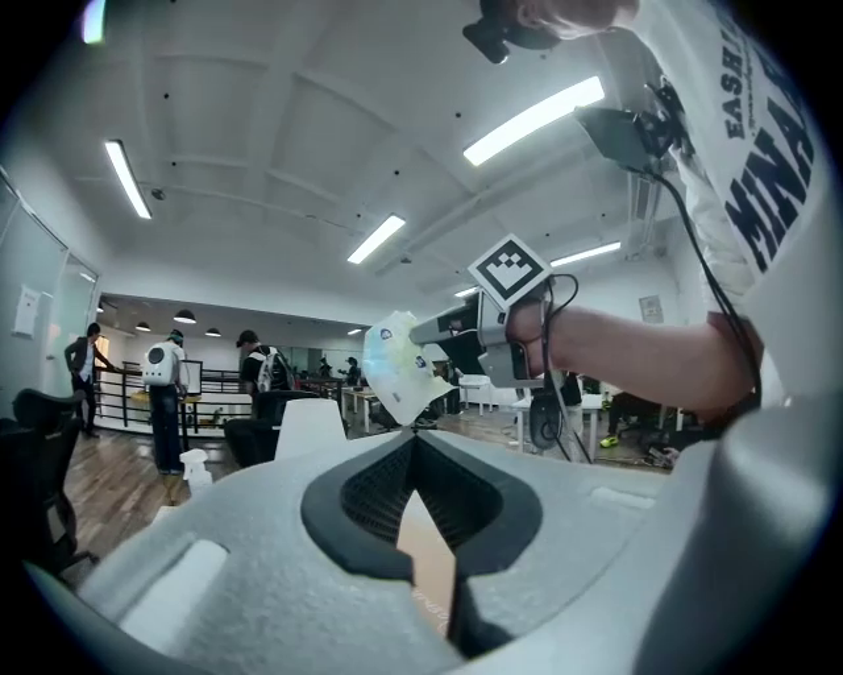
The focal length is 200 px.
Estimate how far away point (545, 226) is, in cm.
282.8
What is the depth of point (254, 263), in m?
2.877
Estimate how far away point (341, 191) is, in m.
2.463
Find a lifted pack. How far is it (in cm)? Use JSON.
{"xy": [398, 371], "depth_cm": 25.0}
